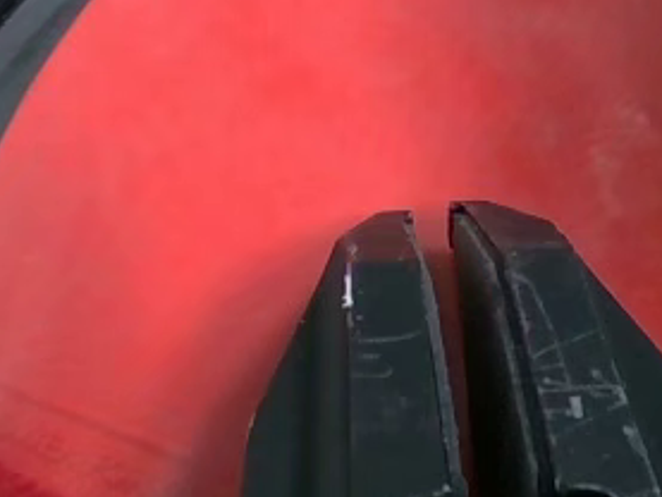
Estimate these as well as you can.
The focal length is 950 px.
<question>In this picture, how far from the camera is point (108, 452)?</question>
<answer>~9.1 cm</answer>
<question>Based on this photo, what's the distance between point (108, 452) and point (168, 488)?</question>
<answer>~0.7 cm</answer>
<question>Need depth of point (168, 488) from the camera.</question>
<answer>~9.0 cm</answer>
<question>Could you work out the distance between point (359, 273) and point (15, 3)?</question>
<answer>~5.8 cm</answer>
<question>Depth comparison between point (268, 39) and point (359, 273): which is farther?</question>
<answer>Point (268, 39)</answer>
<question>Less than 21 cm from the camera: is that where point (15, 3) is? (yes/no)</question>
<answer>Yes</answer>
